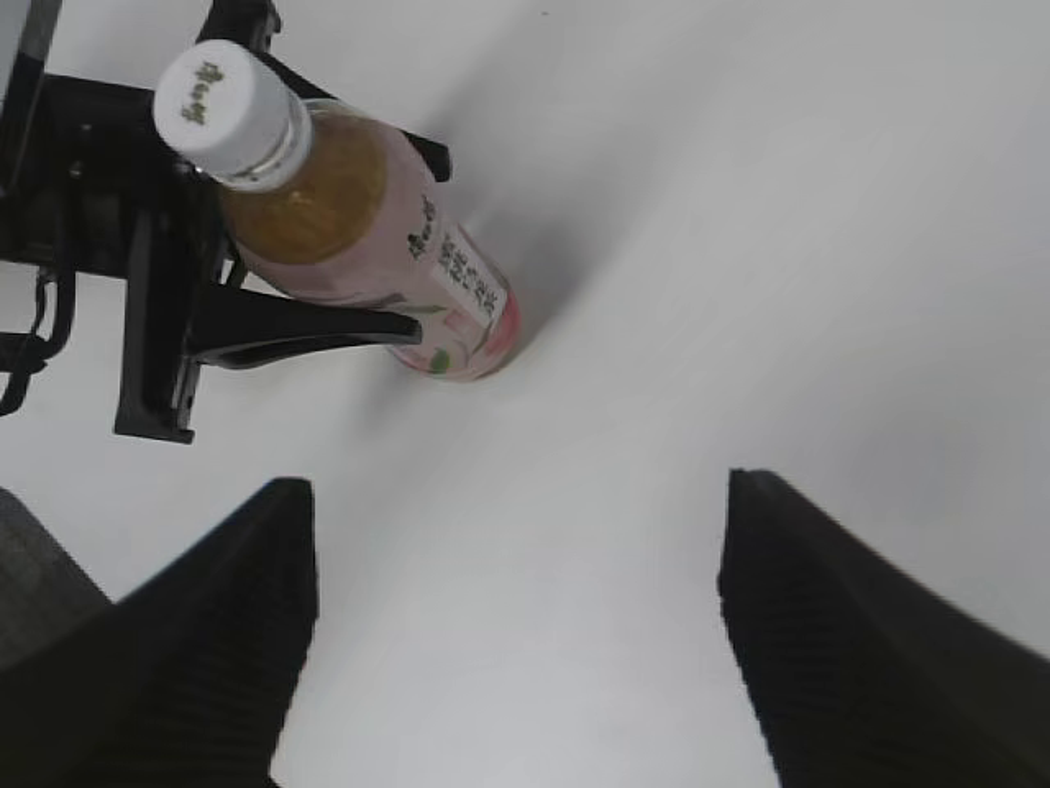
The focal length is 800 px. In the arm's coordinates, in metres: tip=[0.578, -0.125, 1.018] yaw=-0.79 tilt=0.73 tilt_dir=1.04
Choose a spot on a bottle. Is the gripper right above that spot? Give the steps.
Bottle: pixel (369, 247)
Where the gripper would land: (633, 568)
Gap right in the image ~ -0.057 m
Gap up in the image ~ 0.083 m
Image right, in the arm's axes = (cos(yaw), sin(yaw)) = (cos(-0.79), sin(-0.79)) = (0.704, -0.710)
Image up, in the arm's axes = (-sin(yaw), cos(yaw)) = (0.710, 0.704)
Move = gap right * image right + gap up * image up = -0.057 * (0.704, -0.710) + 0.083 * (0.710, 0.704) = (0.019, 0.099) m
New position = tip + move = (0.578, -0.125) + (0.019, 0.099) = (0.597, -0.026) m
Distance to move = sqrt(0.019**2 + 0.099**2) = 0.101 m
Lined up (within 0.02 m)? 0.101 >= 0.02, so no
